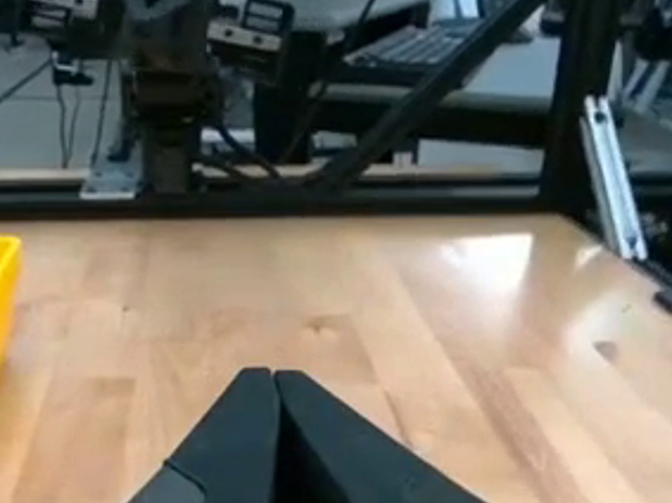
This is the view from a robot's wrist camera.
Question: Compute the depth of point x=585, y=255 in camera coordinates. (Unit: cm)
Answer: 65.4 centimetres.

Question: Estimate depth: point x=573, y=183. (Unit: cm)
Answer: 74.1 centimetres.

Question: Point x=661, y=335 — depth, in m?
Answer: 0.521 metres.

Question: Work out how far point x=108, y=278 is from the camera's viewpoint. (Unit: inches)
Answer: 21.8 inches.

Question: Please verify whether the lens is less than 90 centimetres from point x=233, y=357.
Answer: Yes.

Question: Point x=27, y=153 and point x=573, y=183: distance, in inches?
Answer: 132.1 inches.

